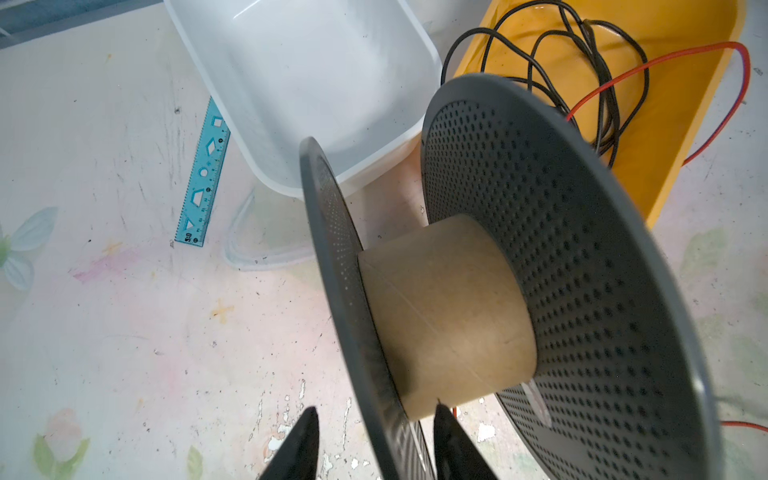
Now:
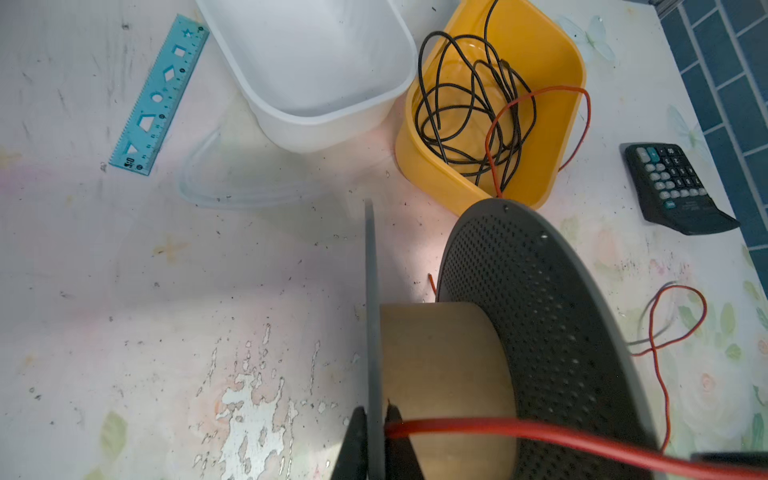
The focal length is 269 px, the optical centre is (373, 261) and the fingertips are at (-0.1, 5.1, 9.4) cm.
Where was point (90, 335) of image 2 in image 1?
[174, 385]
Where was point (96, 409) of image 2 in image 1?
[182, 443]
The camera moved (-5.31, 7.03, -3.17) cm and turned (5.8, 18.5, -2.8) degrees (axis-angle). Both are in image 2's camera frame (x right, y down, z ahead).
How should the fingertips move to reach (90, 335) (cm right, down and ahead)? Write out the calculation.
In image 1: (174, 385)
Lens distortion: small
With the camera's turn undone = (174, 385) rotated by (-5.8, -18.5, 2.8) degrees = (-48, 465)
Parallax in x = -48 - 90 = -138 px
Pixels from centre = -48 - 373 = -421 px
Depth = (focal length * move right - pixels from centre * move ahead) / parallax = (269 * (-5.31) - (-421) * (-3.17)) / (-138) = (-1428.39 - 1334.57) / (-138) = -2762.96 / (-138) = 20.0 cm
Right of the camera ≈ -21.1 cm
Down from the camera ≈ 5.0 cm
From the fingertips = (right, down, depth) - fingertips = (-21.1, 5.0, 20.0) - (-0.1, 5.1, 9.4) = (-21.0, -0.1, 10.6) cm
Between the fingers? no
